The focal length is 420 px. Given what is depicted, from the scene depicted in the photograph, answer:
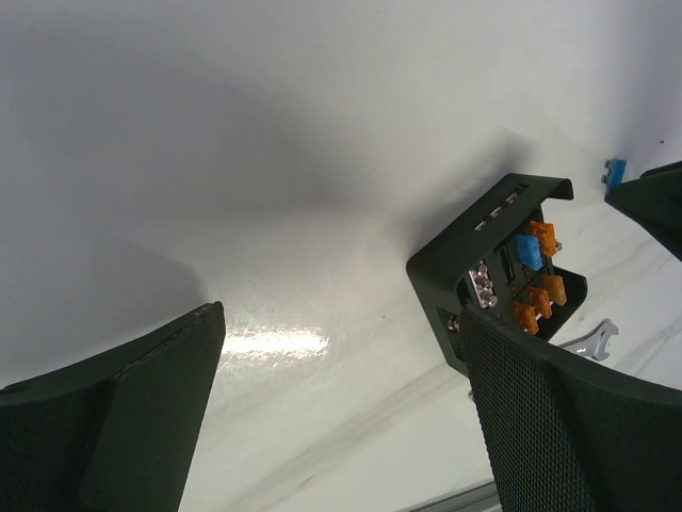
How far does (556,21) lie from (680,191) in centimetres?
12.3

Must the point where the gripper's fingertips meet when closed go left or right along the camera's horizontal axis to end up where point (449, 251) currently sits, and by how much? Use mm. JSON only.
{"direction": "right", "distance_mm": 57}

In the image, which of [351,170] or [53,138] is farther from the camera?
[351,170]

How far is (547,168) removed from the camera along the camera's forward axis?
9.61 inches

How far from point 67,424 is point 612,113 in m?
0.32

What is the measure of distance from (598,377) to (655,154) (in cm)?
31.1

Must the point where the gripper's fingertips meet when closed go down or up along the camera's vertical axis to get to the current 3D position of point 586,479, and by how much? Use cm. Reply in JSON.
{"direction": "down", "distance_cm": 2.1}

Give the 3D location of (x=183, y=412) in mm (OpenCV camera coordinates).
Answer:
(-44, 43, 115)

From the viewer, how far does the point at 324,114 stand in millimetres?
161

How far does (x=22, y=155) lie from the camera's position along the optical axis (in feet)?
0.38

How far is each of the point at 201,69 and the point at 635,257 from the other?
0.36 metres

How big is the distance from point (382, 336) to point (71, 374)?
14.7cm

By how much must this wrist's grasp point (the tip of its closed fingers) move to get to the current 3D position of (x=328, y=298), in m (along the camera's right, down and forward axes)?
(0.001, 0.000, 0.036)

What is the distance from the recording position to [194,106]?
0.14 m

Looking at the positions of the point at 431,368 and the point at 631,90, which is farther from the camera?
the point at 631,90

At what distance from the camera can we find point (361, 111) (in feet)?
0.56

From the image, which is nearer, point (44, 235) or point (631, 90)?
point (44, 235)

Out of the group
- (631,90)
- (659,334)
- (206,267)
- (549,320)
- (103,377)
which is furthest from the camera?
(659,334)

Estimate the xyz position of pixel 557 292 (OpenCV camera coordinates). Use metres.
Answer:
(0.117, 0.019, 0.224)

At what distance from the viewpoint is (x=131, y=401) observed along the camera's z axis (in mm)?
88

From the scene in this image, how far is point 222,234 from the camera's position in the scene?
0.15m

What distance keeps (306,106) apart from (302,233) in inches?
1.93

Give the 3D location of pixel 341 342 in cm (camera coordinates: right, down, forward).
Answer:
(0.0, 4.0, 19.7)

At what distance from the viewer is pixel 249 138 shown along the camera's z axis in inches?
5.85

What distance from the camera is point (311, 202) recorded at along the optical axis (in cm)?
16.9

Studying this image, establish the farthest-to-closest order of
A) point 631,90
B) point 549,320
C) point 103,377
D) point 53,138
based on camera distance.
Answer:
point 631,90
point 549,320
point 53,138
point 103,377

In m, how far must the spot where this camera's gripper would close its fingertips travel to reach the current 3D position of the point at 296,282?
0.03
